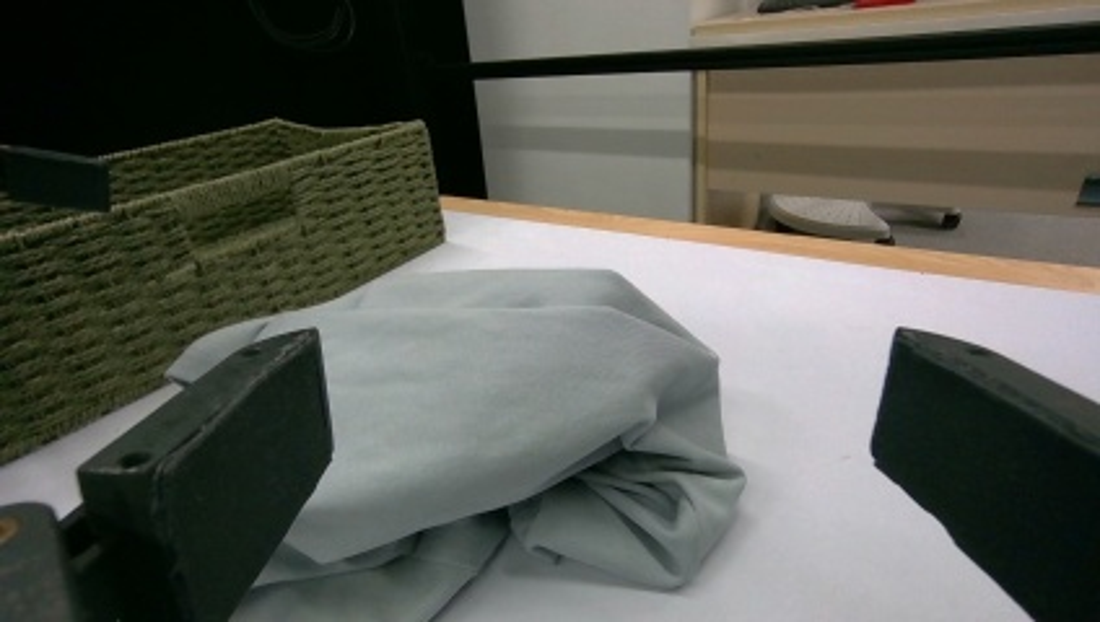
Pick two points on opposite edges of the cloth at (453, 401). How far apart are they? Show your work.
Actual size ≈ 12.9 cm
Edges: (437, 274), (475, 572)
Size in pixels = √((475 - 437)² + (572 - 274)²) = 300 px
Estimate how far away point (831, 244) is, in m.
0.51
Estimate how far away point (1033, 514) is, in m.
0.07
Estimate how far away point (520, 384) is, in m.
0.20
